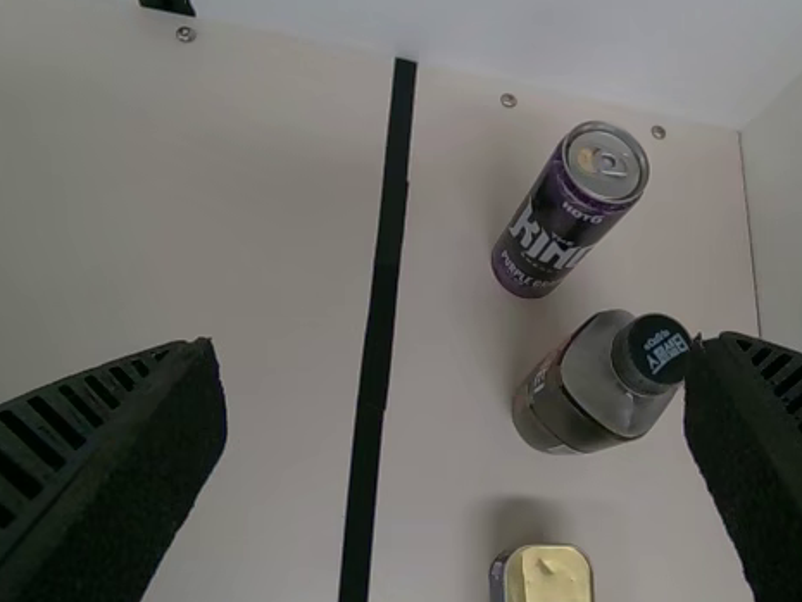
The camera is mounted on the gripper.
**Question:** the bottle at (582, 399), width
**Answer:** I'd estimate 0.066 m.

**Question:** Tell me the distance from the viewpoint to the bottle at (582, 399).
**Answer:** Looks like 0.373 m.

